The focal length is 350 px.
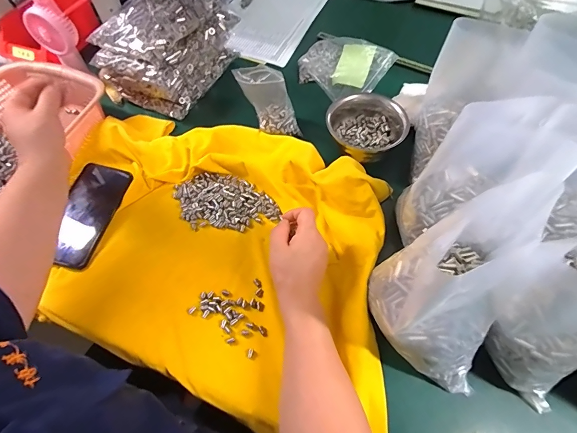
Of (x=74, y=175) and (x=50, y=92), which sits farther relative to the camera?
(x=74, y=175)

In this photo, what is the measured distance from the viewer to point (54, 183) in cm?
39.6

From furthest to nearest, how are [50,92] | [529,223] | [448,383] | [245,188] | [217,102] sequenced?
[217,102] → [245,188] → [50,92] → [448,383] → [529,223]

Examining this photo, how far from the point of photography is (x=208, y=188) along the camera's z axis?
541 millimetres

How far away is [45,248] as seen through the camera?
1.340ft

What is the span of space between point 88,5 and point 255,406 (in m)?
0.808

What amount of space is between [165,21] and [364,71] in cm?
35.9

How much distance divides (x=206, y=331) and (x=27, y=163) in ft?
0.916

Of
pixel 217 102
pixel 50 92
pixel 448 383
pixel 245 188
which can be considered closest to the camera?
pixel 448 383

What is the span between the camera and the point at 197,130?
22.72 inches

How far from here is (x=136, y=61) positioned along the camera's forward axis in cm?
56.0

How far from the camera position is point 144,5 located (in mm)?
573

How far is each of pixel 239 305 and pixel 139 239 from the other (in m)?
0.177

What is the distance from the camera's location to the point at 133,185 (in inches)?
21.31

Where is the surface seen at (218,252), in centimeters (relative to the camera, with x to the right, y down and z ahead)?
(-9.8, 5.1, 48.8)

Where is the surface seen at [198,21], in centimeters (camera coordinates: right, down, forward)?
(-15.2, -33.0, 58.8)

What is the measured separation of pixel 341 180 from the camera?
0.481 m

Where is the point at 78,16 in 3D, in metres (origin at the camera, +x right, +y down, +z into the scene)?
(-0.431, -0.410, 0.714)

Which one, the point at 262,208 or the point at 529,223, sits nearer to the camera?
the point at 529,223

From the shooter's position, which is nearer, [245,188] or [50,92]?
[50,92]

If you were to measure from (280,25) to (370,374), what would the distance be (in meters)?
0.735

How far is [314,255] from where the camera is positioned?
0.397m

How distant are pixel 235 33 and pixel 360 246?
560mm
